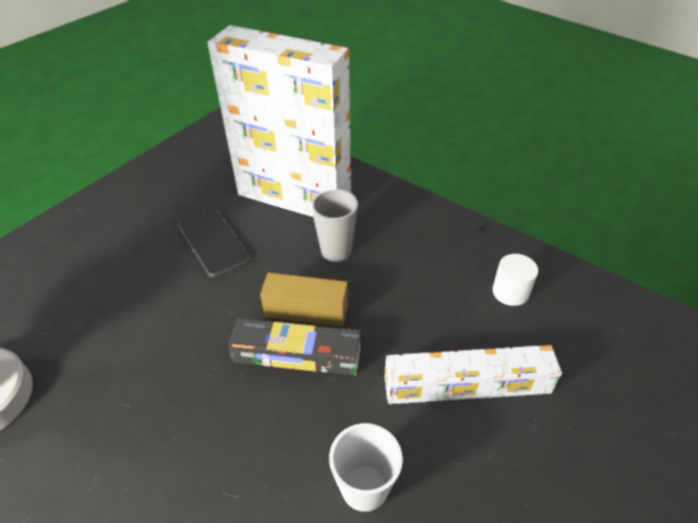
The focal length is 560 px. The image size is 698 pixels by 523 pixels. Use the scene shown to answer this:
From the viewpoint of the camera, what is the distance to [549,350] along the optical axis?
2.215ft

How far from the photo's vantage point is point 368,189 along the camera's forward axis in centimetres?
96.3

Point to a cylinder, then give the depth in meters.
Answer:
[515, 279], 0.750 meters

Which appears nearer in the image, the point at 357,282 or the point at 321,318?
the point at 321,318

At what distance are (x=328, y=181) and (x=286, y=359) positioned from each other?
28.8 cm

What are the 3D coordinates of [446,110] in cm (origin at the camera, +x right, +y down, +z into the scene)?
(39.2, -60.7, 223.7)

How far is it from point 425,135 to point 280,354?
158.8cm

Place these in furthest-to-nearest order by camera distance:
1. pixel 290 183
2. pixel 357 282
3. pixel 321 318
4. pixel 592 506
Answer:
1. pixel 290 183
2. pixel 357 282
3. pixel 321 318
4. pixel 592 506

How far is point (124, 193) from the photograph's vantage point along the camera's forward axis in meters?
0.963

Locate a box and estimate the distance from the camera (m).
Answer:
[296,347], 0.694 m

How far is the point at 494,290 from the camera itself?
797 mm

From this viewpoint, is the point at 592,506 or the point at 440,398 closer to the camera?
the point at 592,506

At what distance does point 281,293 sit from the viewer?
29.10 inches

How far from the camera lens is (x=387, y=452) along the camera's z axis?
1.926 feet

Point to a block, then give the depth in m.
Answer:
(304, 299), 0.732 m

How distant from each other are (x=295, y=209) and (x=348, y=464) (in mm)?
448

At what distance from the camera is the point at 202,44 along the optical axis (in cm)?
266.1

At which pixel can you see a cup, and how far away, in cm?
(335, 229), 78.7 cm

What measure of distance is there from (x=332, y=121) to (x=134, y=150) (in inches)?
60.63

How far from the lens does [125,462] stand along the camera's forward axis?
2.086 ft

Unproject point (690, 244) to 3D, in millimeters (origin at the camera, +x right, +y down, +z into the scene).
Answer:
(1048, -52, 1707)
